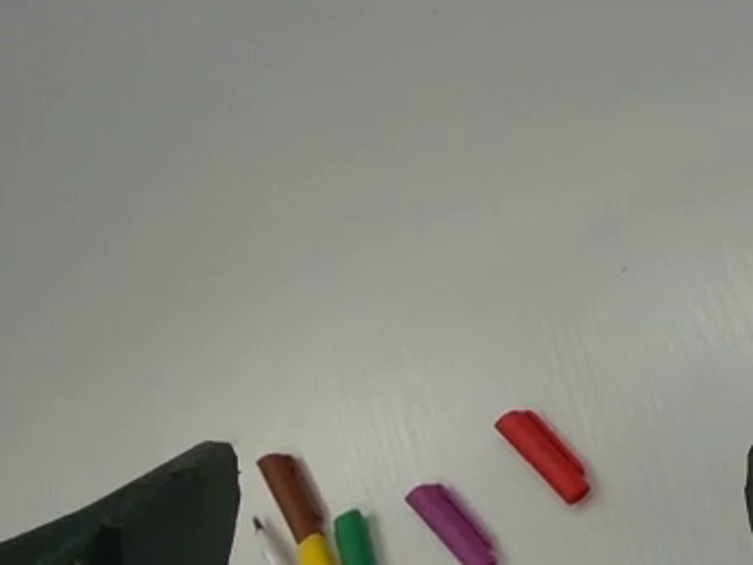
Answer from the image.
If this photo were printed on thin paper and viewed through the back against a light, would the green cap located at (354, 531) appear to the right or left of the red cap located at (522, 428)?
right
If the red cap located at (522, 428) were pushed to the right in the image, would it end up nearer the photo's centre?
no
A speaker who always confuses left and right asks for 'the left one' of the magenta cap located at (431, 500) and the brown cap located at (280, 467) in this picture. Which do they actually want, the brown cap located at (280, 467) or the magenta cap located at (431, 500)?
the magenta cap
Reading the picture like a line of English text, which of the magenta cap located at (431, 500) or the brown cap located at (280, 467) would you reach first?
the brown cap
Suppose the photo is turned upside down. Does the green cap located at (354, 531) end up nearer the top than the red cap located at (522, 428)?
yes
